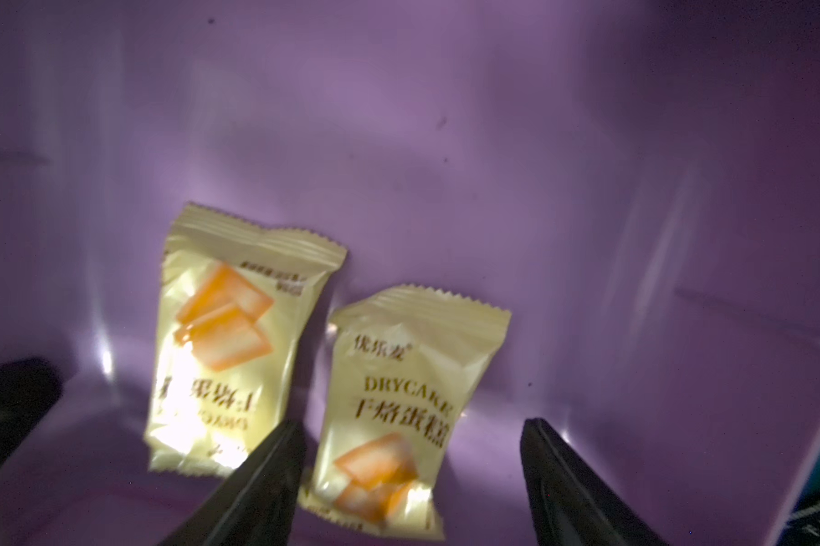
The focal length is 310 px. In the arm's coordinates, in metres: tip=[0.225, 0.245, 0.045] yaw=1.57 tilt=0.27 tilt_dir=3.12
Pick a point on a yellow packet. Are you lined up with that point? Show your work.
Yellow packet: pixel (246, 275)
Spot straight below the gripper: (409, 390)
Offset right in the image ~ -0.053 m
Offset up in the image ~ 0.047 m
Image right, in the arm's axes = (cos(yaw), sin(yaw)) = (cos(1.57), sin(1.57)) = (0.001, 1.000)
Image up, in the arm's axes = (-sin(yaw), cos(yaw)) = (-1.000, 0.001)
Move = offset right * image right + offset up * image up = -0.053 * (0.001, 1.000) + 0.047 * (-1.000, 0.001) = (-0.047, -0.053) m
Goal = tip + move = (0.225, 0.245) + (-0.047, -0.053) = (0.178, 0.192) m
Length of the move = sqrt((-0.047)**2 + (-0.053)**2) = 0.071 m
Lined up (within 0.02 m)? 0.071 >= 0.02, so no
